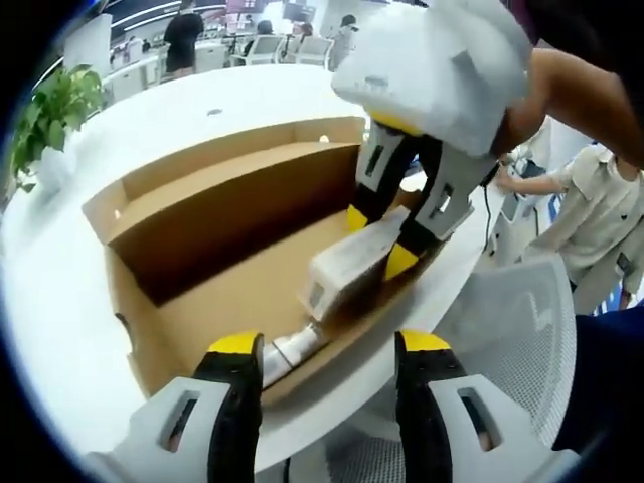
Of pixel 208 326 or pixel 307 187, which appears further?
pixel 307 187

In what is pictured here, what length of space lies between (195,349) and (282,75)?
923 millimetres

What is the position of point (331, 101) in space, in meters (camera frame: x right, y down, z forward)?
(0.005, -0.425, 0.550)

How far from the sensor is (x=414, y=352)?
3.13 inches

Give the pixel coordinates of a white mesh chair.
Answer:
(522, 342)

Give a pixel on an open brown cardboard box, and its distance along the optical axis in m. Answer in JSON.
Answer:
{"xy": [217, 207], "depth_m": 0.169}

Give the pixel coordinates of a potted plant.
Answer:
(54, 111)

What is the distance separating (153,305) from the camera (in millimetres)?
151

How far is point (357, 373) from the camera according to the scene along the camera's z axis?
17.9 cm

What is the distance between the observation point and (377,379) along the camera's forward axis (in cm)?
17.8

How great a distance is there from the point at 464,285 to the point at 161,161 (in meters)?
0.498

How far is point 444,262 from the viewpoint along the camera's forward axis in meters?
0.288

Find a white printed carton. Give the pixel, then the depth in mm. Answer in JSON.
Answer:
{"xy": [346, 267], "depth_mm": 134}

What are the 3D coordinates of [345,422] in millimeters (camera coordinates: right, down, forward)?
(15, 174, 147)

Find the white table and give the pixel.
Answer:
(60,302)

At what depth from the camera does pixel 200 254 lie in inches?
7.32

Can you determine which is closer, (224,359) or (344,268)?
(224,359)

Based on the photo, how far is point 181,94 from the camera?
0.448 m

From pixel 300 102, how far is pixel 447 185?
54.4 cm

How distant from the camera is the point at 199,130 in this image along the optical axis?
0.336 meters

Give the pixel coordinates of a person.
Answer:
(594,201)

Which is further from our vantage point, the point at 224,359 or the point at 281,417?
the point at 281,417

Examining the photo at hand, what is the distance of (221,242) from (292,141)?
228 millimetres
